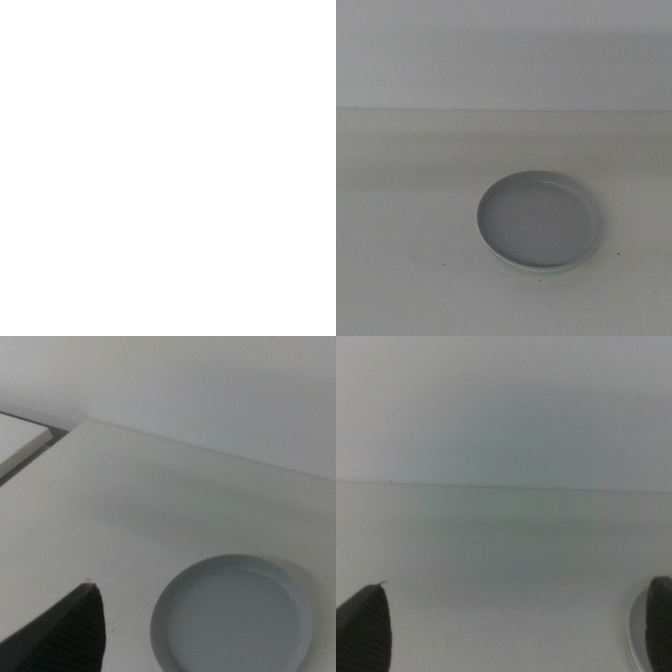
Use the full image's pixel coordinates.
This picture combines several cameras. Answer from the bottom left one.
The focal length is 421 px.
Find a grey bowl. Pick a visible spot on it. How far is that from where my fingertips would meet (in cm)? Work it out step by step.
Where the fingertips would meet: at (232, 615), depth ≈ 11.9 cm
Grey bowl: at (232, 620), depth ≈ 51.0 cm
Ahead = object depth - fingertip depth = 51.0 - 11.9 = 39.1 cm
Right of the fingertips ≈ 2.2 cm
Down from the fingertips ≈ 11.0 cm
Total distance = √(ahead² + right² + down²) = √(39.1² + 2.2² + 11.0²) = 40.7 cm
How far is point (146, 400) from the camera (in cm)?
77.1
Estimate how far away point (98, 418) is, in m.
0.877
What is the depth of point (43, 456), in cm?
81.0
